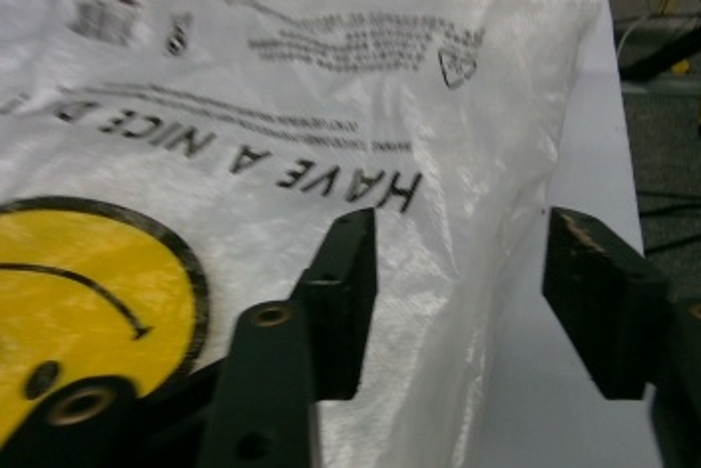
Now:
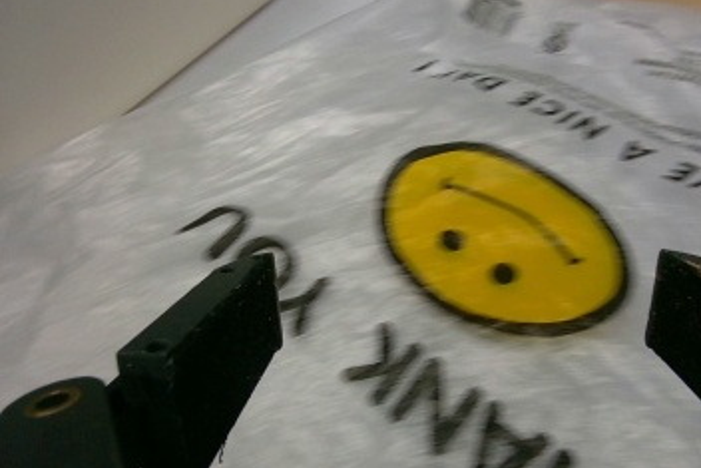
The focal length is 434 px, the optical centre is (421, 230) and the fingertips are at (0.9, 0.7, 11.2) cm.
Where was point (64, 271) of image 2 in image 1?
out of view
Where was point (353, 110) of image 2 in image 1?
out of view
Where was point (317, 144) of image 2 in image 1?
out of view
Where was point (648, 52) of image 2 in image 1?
[259, 32]
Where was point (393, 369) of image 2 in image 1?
out of view
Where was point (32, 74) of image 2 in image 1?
out of view
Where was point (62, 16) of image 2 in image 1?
out of view
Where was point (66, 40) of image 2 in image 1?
out of view
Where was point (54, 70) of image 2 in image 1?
out of view
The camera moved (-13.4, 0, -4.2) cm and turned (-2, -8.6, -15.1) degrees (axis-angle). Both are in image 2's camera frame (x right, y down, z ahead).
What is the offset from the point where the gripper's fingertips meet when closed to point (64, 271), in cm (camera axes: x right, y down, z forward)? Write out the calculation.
In image 1: out of view, so can't triangulate
Estimated depth ≈ 20.5 cm
Right of the camera ≈ -17.1 cm
Down from the camera ≈ 1.9 cm
From the fingertips = (right, down, depth) - fingertips = (-17.1, 1.9, 20.5) - (0.9, 0.7, 11.2) = (-18.0, 1.2, 9.3) cm
Between the fingers? no
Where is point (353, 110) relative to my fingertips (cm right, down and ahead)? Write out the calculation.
In image 1: out of view, so can't triangulate
Estimated depth ≈ 25.9 cm
Right of the camera = (x - centre x) * depth / focal length = (353 - 421) * 25.9 / 434 = -4.1 cm
Down from the camera = (y - centre y) * depth / focal length = (110 - 230) * 25.9 / 434 = -7.2 cm
From the fingertips = (right, down, depth) - fingertips = (-4.1, -7.2, 25.9) - (0.9, 0.7, 11.2) = (-5.0, -7.9, 14.7) cm
Between the fingers? no
